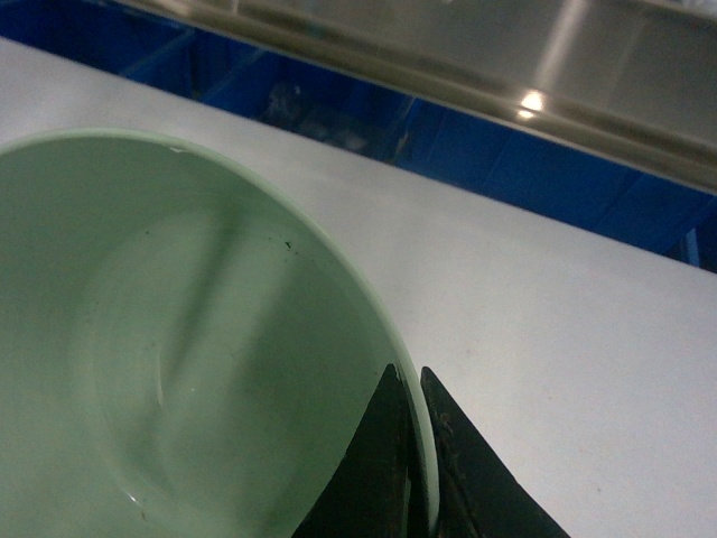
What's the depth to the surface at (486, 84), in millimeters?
It's roughly 327 mm from the lens.
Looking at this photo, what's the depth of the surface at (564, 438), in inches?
Roughly 12.1 in.
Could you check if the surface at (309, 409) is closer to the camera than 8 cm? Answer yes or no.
no
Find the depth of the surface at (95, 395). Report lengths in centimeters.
Roughly 12.9 cm.
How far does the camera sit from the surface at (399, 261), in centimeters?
It's 36.7 cm away.
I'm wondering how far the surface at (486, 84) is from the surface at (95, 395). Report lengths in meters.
approx 0.313 m
